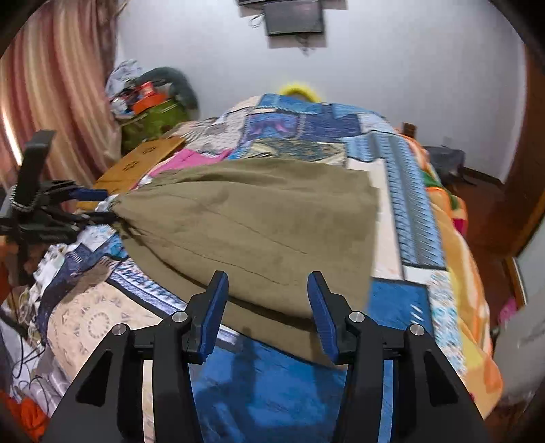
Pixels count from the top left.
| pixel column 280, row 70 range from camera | 1.221m |
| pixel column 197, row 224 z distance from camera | 0.223m |
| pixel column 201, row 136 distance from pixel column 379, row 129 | 0.600m |
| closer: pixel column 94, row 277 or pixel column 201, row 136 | Pixel column 94, row 277 |
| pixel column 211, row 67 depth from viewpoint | 1.286m |
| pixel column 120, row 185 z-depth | 0.627m |
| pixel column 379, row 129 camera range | 0.484m |
